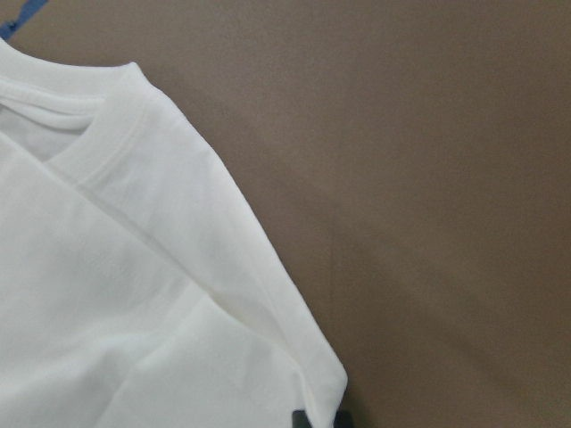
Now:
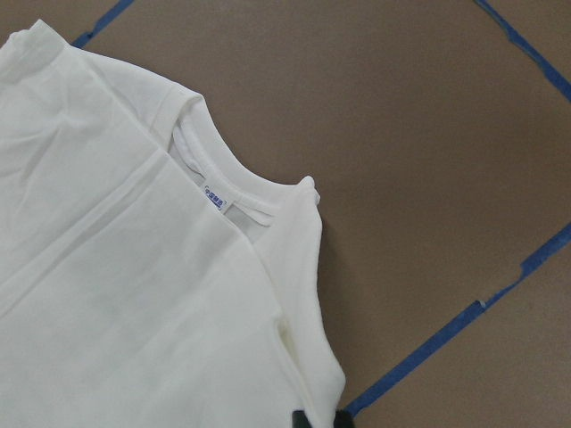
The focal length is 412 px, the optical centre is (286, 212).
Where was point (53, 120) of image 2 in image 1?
out of view
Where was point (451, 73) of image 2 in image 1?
out of view
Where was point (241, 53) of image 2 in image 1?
[254, 35]
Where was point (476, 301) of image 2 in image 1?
out of view
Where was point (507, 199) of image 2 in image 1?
out of view
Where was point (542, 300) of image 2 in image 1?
out of view
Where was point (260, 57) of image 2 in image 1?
[286, 38]
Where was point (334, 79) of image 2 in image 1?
[412, 64]
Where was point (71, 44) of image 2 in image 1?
out of view
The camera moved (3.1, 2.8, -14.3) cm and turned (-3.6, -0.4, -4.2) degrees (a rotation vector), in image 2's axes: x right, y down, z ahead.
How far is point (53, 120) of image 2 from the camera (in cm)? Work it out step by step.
In image 1: out of view, so can't triangulate
Estimated depth ≈ 36.7 cm
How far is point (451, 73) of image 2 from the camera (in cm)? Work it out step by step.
In image 1: out of view, so can't triangulate
Estimated depth ≈ 33.4 cm
